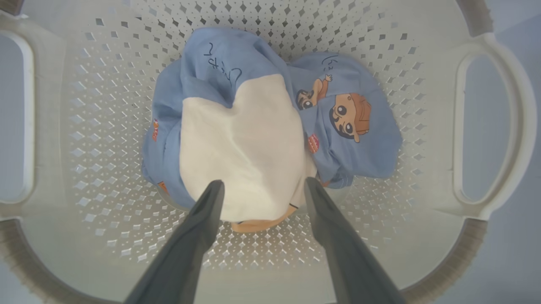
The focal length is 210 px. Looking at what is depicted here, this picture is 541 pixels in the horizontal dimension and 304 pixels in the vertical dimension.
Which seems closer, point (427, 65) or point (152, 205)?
point (427, 65)

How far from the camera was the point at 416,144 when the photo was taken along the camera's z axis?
0.16m

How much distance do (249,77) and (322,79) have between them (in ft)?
0.22

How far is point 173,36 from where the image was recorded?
0.18 m

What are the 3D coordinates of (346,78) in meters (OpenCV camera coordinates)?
(0.067, -0.060, 0.181)

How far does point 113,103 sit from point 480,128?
0.27 metres

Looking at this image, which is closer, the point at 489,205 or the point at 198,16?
the point at 489,205

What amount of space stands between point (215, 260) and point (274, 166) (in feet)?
0.30

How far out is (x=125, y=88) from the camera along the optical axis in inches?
7.35

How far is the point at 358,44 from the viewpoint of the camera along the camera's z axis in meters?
0.18

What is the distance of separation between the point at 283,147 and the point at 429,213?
110 millimetres

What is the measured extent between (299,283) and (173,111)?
6.93 inches

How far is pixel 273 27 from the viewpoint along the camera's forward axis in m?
0.18

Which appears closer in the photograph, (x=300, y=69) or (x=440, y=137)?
(x=440, y=137)

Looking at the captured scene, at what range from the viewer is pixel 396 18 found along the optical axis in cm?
14.5

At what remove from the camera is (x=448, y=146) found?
133 millimetres

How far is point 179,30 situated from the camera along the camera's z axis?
0.575 ft

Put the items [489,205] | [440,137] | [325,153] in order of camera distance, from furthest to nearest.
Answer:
[325,153] → [440,137] → [489,205]

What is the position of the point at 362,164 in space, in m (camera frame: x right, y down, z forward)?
(0.081, 0.016, 0.180)

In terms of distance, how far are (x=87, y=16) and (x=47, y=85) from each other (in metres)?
0.05

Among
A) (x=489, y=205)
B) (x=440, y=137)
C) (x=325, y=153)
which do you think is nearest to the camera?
(x=489, y=205)

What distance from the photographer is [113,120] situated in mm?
182

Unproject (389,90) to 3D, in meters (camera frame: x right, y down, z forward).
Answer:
(0.106, -0.049, 0.182)
